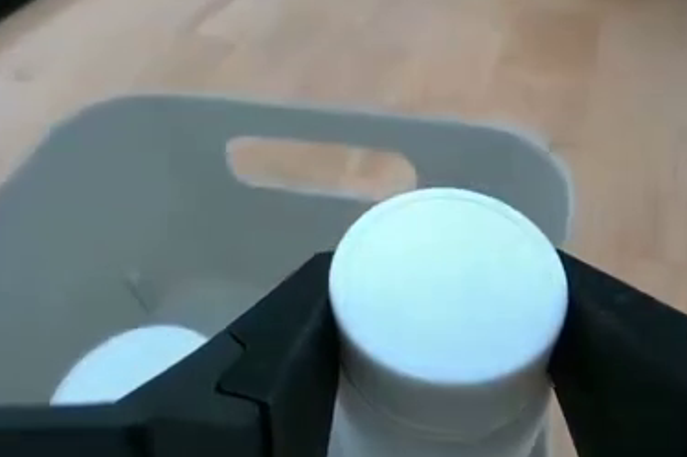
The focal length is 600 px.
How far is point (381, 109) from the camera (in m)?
0.28
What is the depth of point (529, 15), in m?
0.33
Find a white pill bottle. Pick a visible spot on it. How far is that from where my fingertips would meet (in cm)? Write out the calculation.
Where the fingertips would meet: pixel (433, 270), depth ≈ 11.0 cm
White pill bottle: pixel (449, 287), depth ≈ 8.4 cm
Ahead = object depth − fingertip depth = 8.4 − 11.0 = -2.6 cm
Right of the fingertips ≈ 0.0 cm
Down from the fingertips ≈ -0.2 cm
Total distance = √(ahead² + right² + down²) = √((-2.6)² + 0.0² + (-0.2)²) = 2.6 cm
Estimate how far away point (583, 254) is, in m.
0.22
